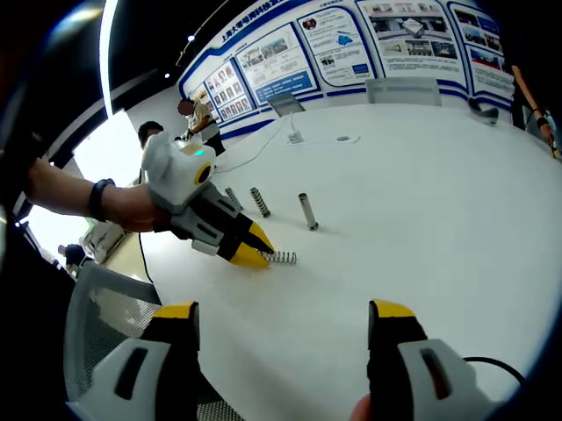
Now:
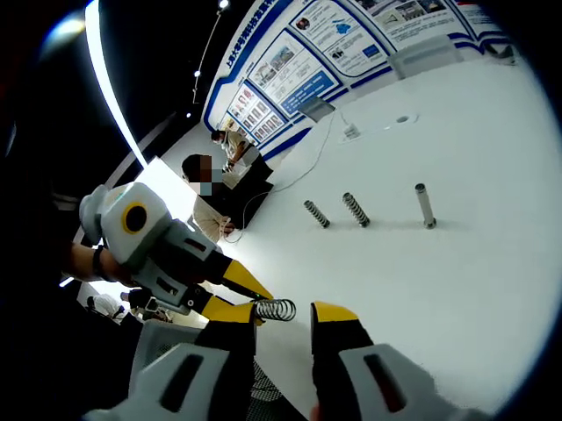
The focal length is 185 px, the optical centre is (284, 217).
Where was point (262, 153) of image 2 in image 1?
[222, 131]
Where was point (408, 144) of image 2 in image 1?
[333, 161]
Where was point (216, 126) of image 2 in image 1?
[188, 94]
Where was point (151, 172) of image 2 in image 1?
[113, 123]
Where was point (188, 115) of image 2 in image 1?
[166, 75]
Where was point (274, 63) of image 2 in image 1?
[265, 50]
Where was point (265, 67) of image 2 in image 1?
[255, 51]
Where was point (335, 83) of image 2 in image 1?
[313, 86]
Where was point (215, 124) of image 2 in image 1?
[188, 92]
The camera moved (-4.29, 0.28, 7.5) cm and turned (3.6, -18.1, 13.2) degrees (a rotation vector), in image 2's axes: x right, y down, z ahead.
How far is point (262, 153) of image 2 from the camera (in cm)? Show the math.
Match in image 1: (222, 131)
Lens distortion: too large to triangulate
Depth by eye ≈ 386.1 cm
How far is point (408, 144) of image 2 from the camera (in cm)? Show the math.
Match in image 1: (333, 161)
Lens distortion: too large to triangulate
Depth by eye ≈ 28.2 cm
